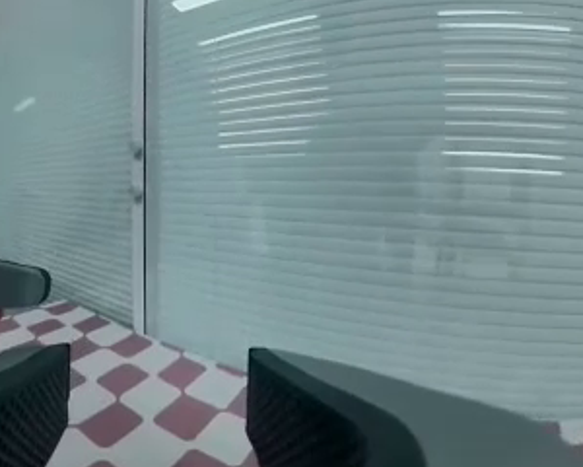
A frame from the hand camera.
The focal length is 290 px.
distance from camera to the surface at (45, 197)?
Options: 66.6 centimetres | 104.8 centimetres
66.6 centimetres

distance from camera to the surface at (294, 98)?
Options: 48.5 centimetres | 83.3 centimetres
48.5 centimetres

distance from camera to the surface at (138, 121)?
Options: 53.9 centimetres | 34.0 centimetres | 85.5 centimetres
53.9 centimetres

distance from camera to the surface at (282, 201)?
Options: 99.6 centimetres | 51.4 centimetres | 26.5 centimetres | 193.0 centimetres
51.4 centimetres

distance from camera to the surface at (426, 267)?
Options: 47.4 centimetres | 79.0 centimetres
47.4 centimetres

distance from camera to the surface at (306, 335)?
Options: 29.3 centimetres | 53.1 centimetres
53.1 centimetres

